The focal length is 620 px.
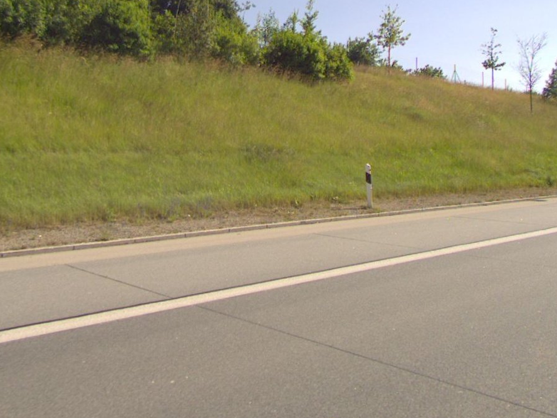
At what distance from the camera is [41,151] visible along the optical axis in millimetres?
13165

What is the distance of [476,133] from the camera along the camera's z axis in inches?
1154

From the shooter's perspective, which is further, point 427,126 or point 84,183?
point 427,126

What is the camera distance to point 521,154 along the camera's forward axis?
26764 millimetres

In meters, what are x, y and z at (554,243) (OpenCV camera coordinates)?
(4.42, 0.50, 10.75)

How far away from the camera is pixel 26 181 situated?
459 inches

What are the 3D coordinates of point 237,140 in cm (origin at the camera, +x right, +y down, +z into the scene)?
(-120, -191, 1799)

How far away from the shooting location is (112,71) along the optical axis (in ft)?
60.7

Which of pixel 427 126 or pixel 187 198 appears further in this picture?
pixel 427 126

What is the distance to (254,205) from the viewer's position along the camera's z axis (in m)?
14.5

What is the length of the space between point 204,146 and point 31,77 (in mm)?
5206

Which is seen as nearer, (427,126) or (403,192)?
(403,192)

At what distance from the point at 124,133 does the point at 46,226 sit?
5181 millimetres

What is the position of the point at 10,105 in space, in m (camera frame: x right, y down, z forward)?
(-6.56, -2.40, 14.47)

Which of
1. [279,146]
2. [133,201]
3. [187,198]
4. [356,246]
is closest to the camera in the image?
[356,246]

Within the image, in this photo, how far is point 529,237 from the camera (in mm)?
11517

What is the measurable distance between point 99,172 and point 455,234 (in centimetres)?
723

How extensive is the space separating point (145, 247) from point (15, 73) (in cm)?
926

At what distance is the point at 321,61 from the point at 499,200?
11.6 meters

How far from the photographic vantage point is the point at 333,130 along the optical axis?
22672 mm

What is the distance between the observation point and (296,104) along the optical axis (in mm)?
22928

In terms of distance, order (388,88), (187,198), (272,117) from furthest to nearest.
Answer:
(388,88) → (272,117) → (187,198)

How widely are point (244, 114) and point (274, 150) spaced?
9.61 feet
